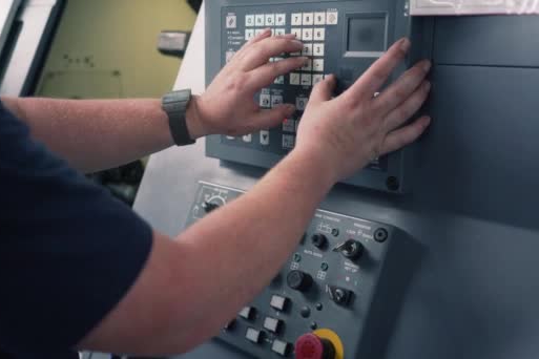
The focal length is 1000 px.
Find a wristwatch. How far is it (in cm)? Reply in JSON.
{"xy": [178, 115], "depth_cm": 123.1}
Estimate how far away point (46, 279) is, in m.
0.876
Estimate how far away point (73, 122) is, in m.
1.242
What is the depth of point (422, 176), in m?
1.118
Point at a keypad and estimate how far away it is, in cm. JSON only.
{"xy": [290, 81], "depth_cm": 119.0}
